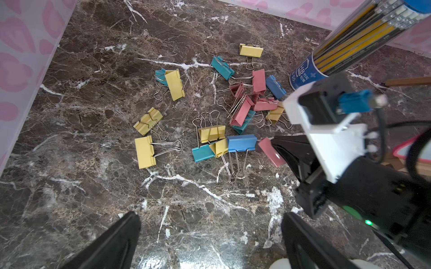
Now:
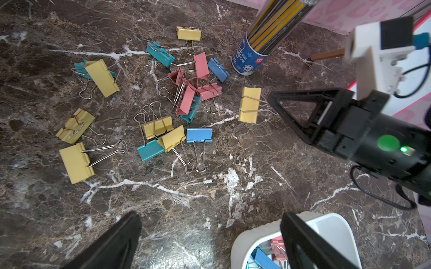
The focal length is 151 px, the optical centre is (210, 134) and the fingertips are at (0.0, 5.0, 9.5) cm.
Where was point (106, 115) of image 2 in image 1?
[171, 116]
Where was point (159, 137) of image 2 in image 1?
[211, 143]
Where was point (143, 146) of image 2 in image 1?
[196, 148]
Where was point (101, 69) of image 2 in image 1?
[175, 77]
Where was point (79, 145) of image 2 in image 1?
[148, 137]
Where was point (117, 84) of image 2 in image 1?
[183, 91]
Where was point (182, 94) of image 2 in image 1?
[239, 106]
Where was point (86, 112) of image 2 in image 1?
[158, 111]
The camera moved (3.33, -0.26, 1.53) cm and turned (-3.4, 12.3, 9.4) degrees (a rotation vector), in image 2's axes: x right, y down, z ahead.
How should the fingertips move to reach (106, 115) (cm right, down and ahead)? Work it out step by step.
In image 1: (171, 116)
Lens distortion: small
Corrected for the turn = (171, 116) rotated by (3.4, -12.3, -9.4) degrees = (130, 115)
Parallax in x = 130 − 106 = 24 px
Pixels from centre = 130 − 210 = -80 px
Depth = (focal length × move right − pixels from centre × move ahead) / parallax = (151 × 3.33 − (-80) × 1.53) / 24 = (502.83 − (-122.4)) / 24 = 625.23 / 24 = 26.1 cm
Right of the camera ≈ -17.9 cm
Down from the camera ≈ -3.0 cm
Offset = (right, down, depth) − fingertips = (-17.9, -3.0, 26.1) − (0.0, 5.0, 9.5) = (-17.9, -8.0, 16.6) cm
If I closed now, would that point be between the fingertips? no
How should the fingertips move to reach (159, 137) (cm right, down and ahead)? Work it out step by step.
In image 1: (211, 143)
Lens distortion: small
Corrected for the turn = (211, 143) rotated by (3.4, -12.3, -9.4) degrees = (179, 137)
Parallax in x = 179 − 159 = 20 px
Pixels from centre = 179 − 210 = -31 px
Depth = (focal length × move right − pixels from centre × move ahead) / parallax = (151 × 3.33 − (-31) × 1.53) / 20 = (502.83 − (-47.43)) / 20 = 550.26 / 20 = 27.5 cm
Right of the camera = (x − centre x) × depth / focal length = (159 − 210) × 27.5 / 151 = -9.3 cm
Down from the camera = (y − centre y) × depth / focal length = (137 − 134) × 27.5 / 151 = 0.5 cm
Offset = (right, down, depth) − fingertips = (-9.3, 0.5, 27.5) − (0.0, 5.0, 9.5) = (-9.3, -4.5, 18.0) cm
If I closed now, would that point be between the fingertips? no
